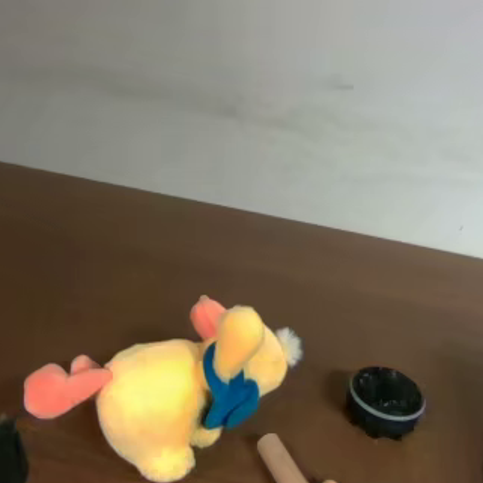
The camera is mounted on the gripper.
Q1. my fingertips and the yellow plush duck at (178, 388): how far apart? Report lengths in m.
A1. The gap is 0.178 m.

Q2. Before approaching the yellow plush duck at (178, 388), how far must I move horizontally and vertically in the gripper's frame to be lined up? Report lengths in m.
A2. Go 0.044 m to the left and 0.102 m down.

